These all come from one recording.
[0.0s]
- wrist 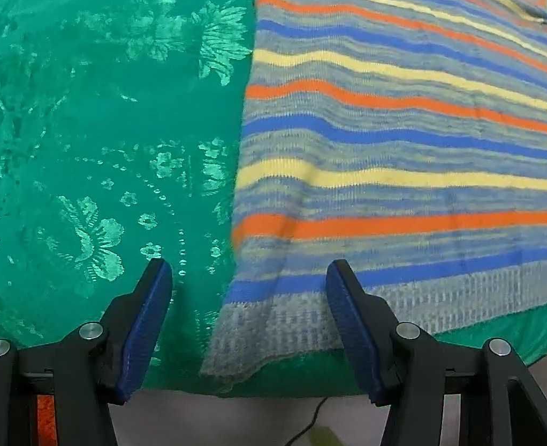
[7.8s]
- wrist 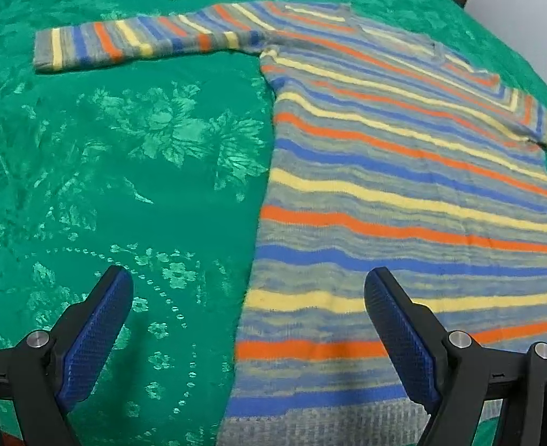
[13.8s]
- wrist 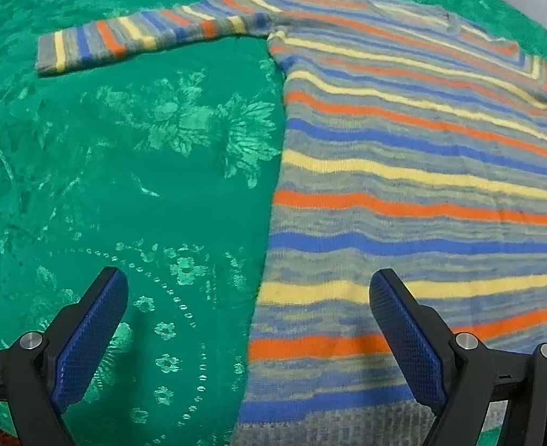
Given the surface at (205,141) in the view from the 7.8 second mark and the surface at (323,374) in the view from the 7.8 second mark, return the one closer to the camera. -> The surface at (323,374) in the view from the 7.8 second mark.
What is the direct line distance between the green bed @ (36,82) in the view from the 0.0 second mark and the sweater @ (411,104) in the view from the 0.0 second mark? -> About 241 mm.
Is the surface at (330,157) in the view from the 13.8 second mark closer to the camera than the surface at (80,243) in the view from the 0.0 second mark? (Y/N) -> N.
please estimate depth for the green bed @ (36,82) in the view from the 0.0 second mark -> About 161 mm.
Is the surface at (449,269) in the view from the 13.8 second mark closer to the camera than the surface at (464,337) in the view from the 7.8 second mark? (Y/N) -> N.
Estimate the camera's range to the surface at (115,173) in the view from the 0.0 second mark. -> About 148 mm.
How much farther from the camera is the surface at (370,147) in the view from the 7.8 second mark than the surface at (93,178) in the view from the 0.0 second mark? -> 92 mm.
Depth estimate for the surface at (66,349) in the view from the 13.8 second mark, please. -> About 67 mm.
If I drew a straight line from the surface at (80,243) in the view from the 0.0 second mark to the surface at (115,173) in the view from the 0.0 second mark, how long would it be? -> About 39 mm.
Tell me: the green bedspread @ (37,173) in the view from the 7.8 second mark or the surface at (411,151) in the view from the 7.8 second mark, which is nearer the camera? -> The green bedspread @ (37,173) in the view from the 7.8 second mark.
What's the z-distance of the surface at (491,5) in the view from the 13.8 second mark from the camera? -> About 504 mm.
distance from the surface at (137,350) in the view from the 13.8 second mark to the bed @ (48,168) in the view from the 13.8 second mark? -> About 124 mm.
